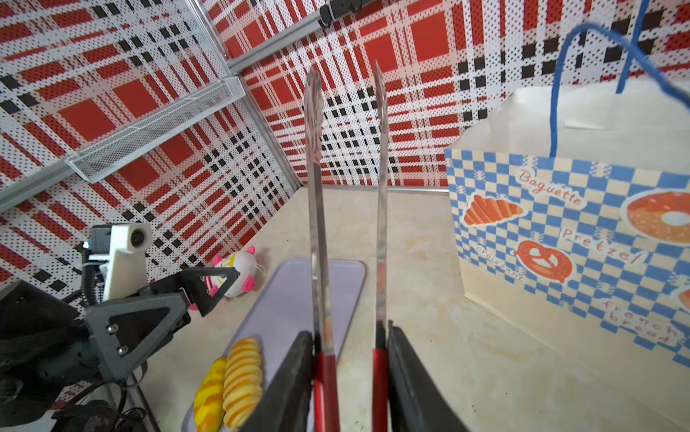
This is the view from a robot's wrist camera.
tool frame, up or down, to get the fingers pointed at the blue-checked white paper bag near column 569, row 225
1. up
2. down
2
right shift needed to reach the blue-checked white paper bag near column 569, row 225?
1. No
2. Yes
2
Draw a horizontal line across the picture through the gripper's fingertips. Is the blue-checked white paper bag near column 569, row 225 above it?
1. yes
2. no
1
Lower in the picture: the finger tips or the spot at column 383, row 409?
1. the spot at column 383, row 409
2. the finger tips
1
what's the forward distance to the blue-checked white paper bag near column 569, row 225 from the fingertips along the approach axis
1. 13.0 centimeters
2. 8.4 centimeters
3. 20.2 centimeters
1
